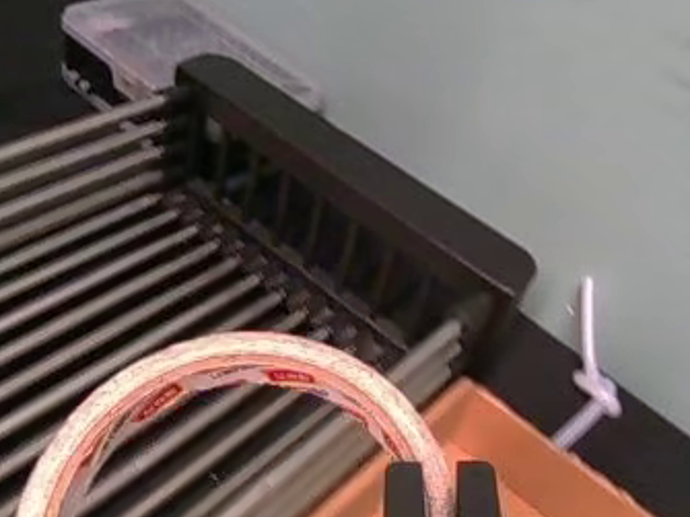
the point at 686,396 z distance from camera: 405 mm
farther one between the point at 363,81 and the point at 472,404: the point at 363,81
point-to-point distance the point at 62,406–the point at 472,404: 173 mm
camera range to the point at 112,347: 380 mm
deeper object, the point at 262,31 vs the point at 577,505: the point at 262,31
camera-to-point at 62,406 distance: 349 mm
